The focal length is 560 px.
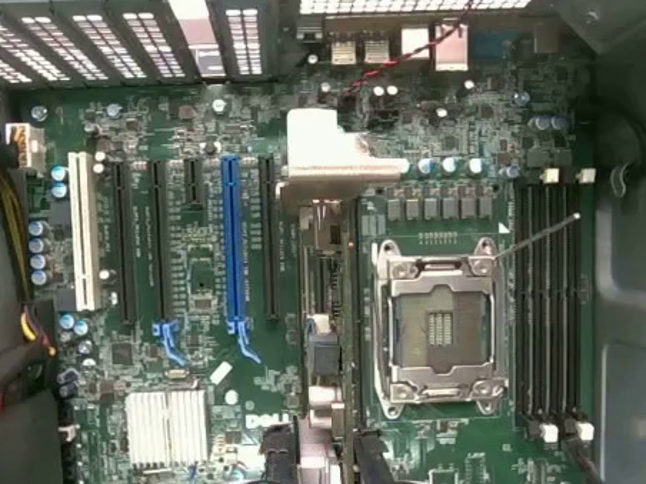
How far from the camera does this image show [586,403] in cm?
32.8

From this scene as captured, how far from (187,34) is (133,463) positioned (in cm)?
22.7

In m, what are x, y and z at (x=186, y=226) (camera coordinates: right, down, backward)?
(-0.076, -0.009, -0.312)

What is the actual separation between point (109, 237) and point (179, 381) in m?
0.090

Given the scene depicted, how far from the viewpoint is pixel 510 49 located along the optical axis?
0.324 m

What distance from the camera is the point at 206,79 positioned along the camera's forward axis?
0.309m

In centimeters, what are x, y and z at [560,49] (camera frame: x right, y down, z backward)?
(12.9, -10.5, -32.2)

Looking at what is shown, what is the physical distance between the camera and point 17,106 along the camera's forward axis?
1.004 ft

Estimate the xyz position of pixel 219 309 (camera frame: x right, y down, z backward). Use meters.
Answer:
(-0.059, 0.038, -0.313)

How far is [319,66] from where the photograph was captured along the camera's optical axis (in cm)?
31.6

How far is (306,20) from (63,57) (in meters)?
0.118

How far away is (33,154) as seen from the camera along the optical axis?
0.948ft

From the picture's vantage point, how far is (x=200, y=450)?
30.3cm

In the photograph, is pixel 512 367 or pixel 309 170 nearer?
pixel 309 170

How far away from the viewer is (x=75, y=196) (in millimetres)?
295

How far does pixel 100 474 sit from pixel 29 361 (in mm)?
97

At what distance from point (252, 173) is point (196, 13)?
10.3cm

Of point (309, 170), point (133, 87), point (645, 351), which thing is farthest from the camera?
point (133, 87)

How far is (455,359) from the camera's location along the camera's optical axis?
1.052 feet

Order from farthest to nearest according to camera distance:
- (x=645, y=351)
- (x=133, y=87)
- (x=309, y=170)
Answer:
(x=133, y=87), (x=645, y=351), (x=309, y=170)

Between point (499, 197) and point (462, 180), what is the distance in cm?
2.4

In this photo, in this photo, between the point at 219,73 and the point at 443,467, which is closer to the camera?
the point at 219,73
